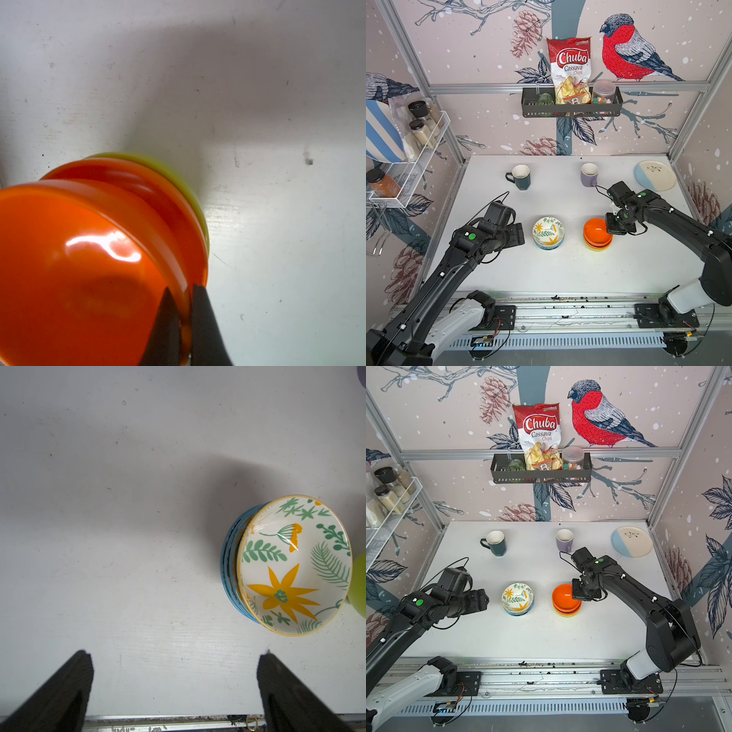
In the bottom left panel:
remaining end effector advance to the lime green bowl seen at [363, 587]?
15.0 cm

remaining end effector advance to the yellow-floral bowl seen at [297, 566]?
13.6 cm

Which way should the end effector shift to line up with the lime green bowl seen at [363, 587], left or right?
Right

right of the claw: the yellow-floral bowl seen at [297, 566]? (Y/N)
Y

